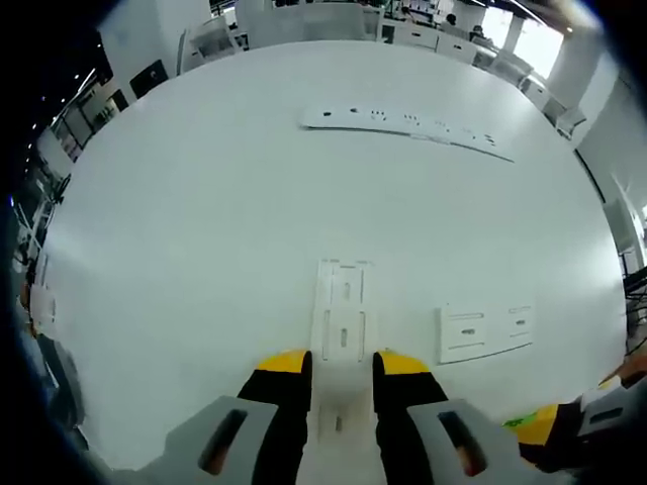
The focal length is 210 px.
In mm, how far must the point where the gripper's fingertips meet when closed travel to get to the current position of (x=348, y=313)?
15

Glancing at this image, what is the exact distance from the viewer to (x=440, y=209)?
0.517 feet

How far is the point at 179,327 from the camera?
12.0cm

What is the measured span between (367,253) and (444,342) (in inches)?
3.15

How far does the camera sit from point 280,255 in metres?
0.143

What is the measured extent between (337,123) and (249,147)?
0.096m

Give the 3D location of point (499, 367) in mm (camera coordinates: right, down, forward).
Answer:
(121, 88, 106)

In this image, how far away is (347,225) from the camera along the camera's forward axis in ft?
0.496

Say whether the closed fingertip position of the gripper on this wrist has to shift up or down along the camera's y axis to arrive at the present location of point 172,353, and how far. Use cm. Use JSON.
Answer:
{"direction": "down", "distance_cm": 2.8}

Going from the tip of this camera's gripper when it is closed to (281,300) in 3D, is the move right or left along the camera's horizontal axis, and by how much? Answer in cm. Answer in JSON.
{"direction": "left", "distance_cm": 3.3}

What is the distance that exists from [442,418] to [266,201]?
172mm

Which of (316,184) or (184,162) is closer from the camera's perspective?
(316,184)

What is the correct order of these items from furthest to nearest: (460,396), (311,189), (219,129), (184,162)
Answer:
1. (219,129)
2. (184,162)
3. (311,189)
4. (460,396)

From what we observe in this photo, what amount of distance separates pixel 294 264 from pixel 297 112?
188mm

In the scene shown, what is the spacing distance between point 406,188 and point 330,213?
0.068 m

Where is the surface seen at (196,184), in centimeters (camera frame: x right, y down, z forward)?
(-14.0, -6.5, 17.3)

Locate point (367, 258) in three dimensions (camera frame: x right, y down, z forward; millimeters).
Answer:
(20, 6, 141)

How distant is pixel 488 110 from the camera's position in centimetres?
25.0

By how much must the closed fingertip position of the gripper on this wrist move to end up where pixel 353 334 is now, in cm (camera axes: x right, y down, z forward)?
(1.2, 0.0, -0.4)

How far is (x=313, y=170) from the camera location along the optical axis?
17.3cm

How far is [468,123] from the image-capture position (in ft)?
0.717

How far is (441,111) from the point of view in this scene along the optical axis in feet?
0.738

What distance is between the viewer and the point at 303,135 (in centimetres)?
19.4

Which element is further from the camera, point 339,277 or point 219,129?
point 219,129

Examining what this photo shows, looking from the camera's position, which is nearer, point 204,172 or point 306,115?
point 204,172

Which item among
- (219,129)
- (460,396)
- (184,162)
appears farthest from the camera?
(219,129)

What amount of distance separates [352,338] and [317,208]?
0.095 m
